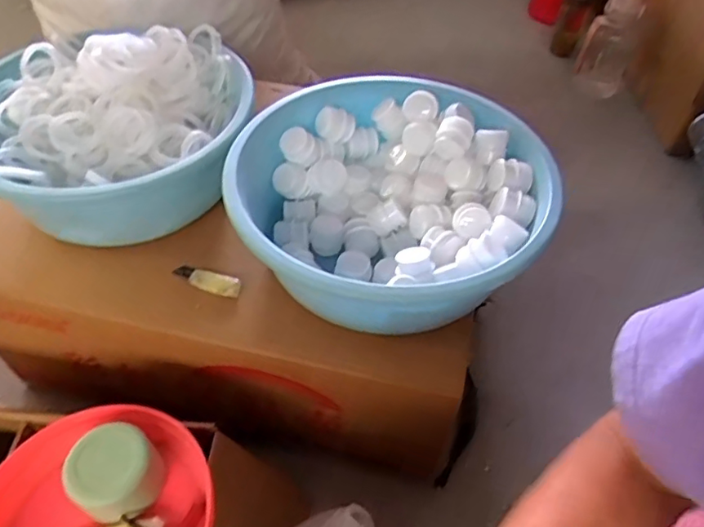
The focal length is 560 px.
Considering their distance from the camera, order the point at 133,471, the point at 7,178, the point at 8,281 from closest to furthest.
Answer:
the point at 133,471
the point at 7,178
the point at 8,281

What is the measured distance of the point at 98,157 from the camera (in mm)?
705

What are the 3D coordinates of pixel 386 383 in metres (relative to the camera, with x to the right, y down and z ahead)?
(0.039, 0.135, 0.634)

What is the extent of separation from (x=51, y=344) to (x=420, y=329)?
0.499 meters

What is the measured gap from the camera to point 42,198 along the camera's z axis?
2.031ft

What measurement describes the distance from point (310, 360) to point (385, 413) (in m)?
0.116

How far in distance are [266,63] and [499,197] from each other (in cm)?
96.1

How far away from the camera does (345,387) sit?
64.8 centimetres

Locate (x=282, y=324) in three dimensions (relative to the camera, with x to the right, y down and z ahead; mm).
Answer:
(-80, 71, 658)

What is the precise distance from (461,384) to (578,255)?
98.4 cm

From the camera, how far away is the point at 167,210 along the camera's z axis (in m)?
0.682

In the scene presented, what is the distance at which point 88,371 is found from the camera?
0.801 metres

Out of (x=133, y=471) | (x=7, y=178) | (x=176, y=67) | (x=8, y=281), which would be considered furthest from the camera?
(x=176, y=67)

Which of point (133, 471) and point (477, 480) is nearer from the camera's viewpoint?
point (133, 471)

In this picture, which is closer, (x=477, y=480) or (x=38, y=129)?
(x=38, y=129)

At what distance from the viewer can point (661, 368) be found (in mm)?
300

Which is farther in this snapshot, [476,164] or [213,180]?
[476,164]

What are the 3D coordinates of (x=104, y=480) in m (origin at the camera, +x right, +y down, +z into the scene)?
(-0.238, 0.209, 0.542)

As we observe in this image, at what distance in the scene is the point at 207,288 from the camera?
699 millimetres

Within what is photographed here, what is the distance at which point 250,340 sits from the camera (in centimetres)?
65.1

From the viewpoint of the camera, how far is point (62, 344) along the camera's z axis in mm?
753

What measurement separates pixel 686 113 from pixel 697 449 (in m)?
1.511

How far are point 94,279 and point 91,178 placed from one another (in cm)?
13.1
